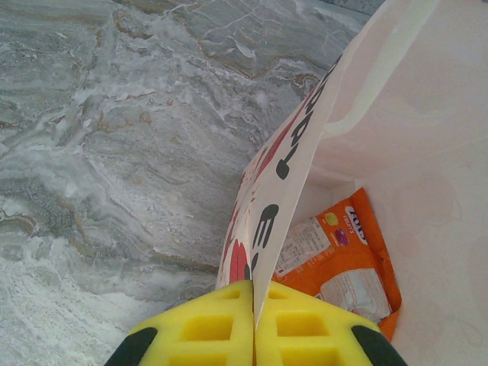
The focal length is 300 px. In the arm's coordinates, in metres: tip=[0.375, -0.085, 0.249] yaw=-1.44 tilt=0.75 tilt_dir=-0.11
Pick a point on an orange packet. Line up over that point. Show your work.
Orange packet: at (343, 259)
Where the gripper would land: (204, 276)
Offset right in the image ≈ 0.116 m
Offset up in the image ≈ 0.016 m
Image right, in the arm's axes = (cos(yaw), sin(yaw)) = (cos(-1.44), sin(-1.44)) = (0.130, -0.991)
Image up, in the arm's axes = (-sin(yaw), cos(yaw)) = (0.991, 0.130)
Move = offset right × image right + offset up × image up = 0.116 × (0.130, -0.991) + 0.016 × (0.991, 0.130) = (0.031, -0.113) m
Goal = tip + move = (0.375, -0.085) + (0.031, -0.113) = (0.406, -0.198) m
Distance to move = √(0.031² + (-0.113)²) = 0.117 m
Lined up to begin with (within 0.02 m)? 0.117 ≥ 0.02, so no
